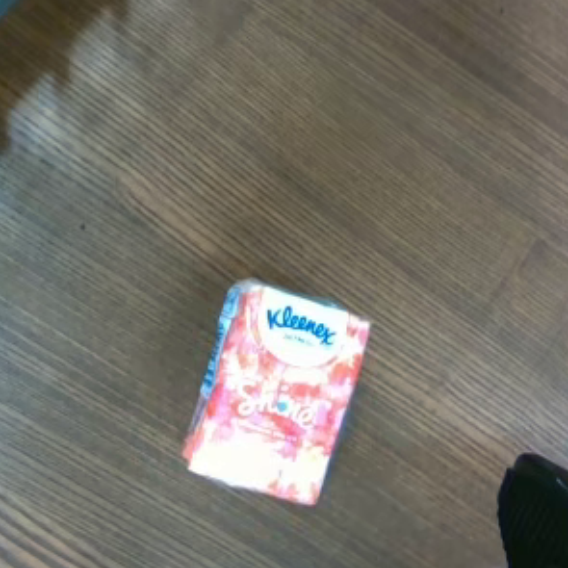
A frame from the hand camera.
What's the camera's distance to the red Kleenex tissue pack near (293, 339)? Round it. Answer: 24 centimeters.
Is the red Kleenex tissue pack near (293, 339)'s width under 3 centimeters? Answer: Nope.
